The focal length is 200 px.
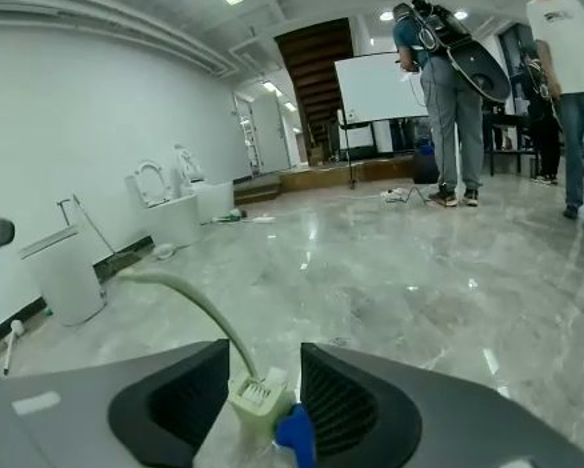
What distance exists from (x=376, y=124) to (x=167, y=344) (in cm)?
396.8

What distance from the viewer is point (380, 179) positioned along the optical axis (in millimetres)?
2863

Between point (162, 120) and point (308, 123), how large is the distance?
352.8 centimetres

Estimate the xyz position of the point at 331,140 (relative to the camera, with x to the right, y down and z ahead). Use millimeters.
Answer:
(948, -2180, 4507)

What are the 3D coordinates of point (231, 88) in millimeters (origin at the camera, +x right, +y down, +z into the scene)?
(-1258, -3256, 3802)

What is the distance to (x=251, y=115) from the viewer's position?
469.1 centimetres

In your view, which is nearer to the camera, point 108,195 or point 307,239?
point 307,239

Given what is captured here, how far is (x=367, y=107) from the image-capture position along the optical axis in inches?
90.27

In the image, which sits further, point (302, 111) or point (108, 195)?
point (302, 111)

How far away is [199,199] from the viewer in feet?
6.78

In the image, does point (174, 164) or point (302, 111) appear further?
point (302, 111)

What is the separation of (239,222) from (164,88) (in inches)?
88.28

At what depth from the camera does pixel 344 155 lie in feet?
12.30

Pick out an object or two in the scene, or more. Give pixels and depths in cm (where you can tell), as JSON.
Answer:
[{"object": "pale green toilet brush", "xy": [259, 398], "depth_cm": 28.2}, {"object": "blue cloth", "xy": [294, 436]}]

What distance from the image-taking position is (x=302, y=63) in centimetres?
328.8

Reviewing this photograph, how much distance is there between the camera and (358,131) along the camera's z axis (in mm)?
3475

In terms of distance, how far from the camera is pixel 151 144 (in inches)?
77.12

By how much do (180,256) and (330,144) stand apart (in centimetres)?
436.7
